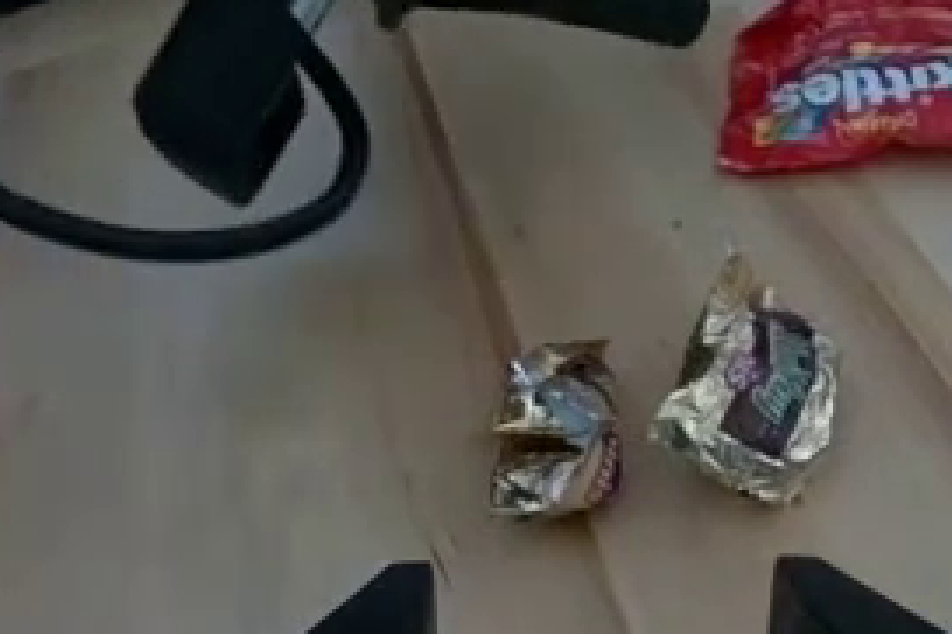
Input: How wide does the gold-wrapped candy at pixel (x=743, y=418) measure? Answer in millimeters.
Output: approx. 31 millimeters
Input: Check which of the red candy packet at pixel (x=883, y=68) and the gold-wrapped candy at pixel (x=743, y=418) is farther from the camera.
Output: the red candy packet
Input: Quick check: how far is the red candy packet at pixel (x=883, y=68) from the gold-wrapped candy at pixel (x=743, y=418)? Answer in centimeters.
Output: approx. 12.0 centimeters
